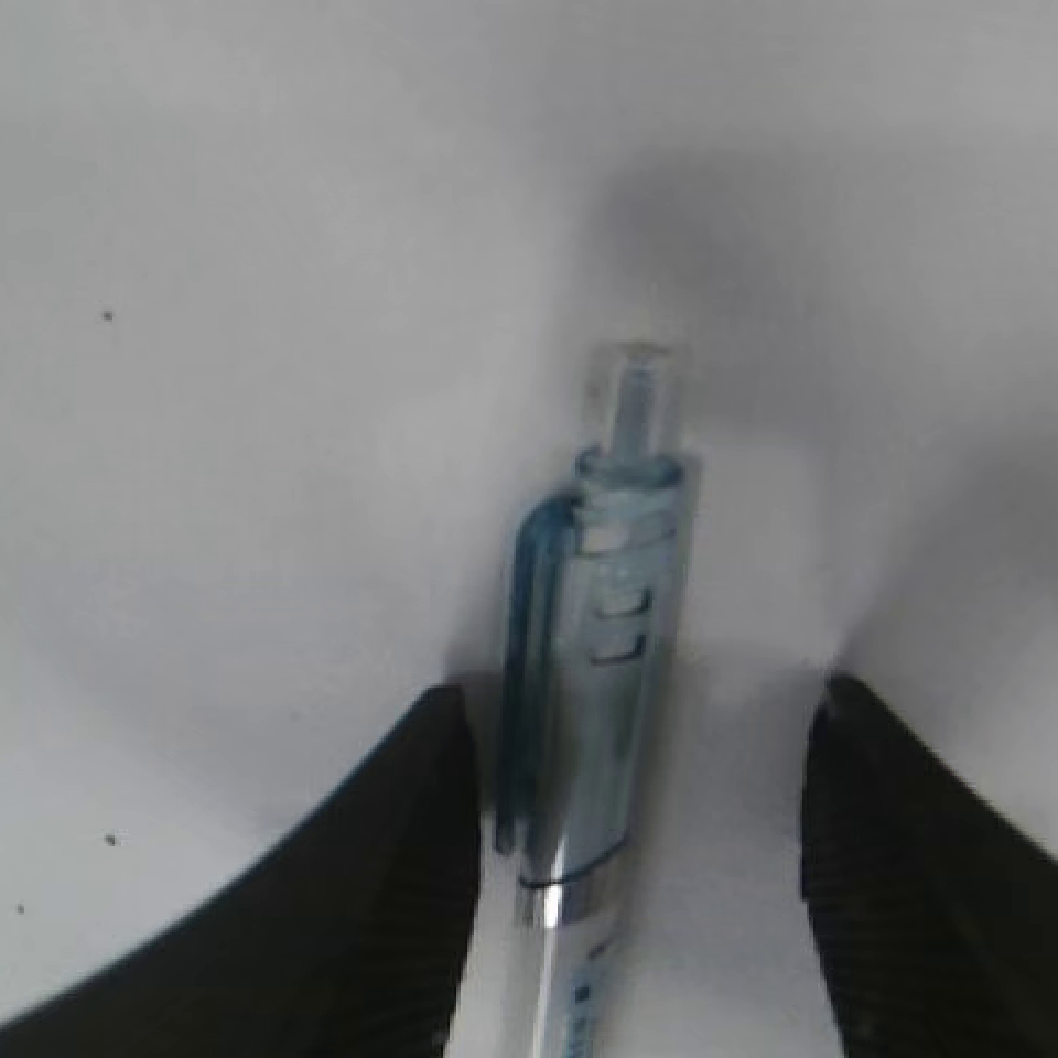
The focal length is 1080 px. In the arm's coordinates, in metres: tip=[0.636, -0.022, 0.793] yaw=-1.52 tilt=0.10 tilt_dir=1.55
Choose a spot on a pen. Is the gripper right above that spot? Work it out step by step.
Pen: at (598, 642)
Spot straight below the gripper: (635, 713)
Gap right in the image: about -0.002 m
Gap up in the image: about 0.016 m
Image right, in the arm's axes = (cos(yaw), sin(yaw)) = (cos(-1.52), sin(-1.52)) = (0.051, -0.999)
Image up, in the arm's axes = (-sin(yaw), cos(yaw)) = (0.999, 0.051)
Move = gap right * image right + gap up * image up = -0.002 * (0.051, -0.999) + 0.016 * (0.999, 0.051) = (0.016, 0.003) m
New position = tip + move = (0.636, -0.022) + (0.016, 0.003) = (0.652, -0.019) m
Distance to move = sqrt(0.016^2 + 0.003^2) = 0.016 m
Lined up (within 0.02 m)? 0.016 < 0.02, so yes
